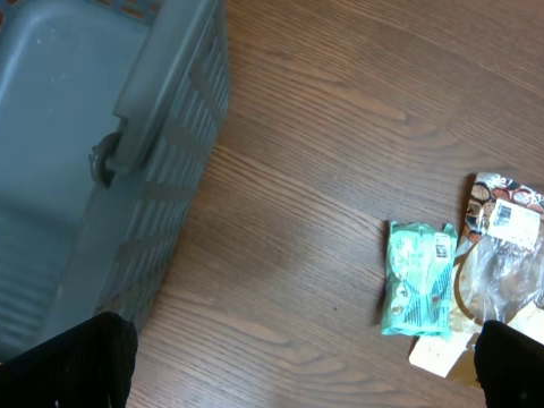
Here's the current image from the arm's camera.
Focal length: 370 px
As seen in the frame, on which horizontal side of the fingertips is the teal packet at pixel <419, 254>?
right
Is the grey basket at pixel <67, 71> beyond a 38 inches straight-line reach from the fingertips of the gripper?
no
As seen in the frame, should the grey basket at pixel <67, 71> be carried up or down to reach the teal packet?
down
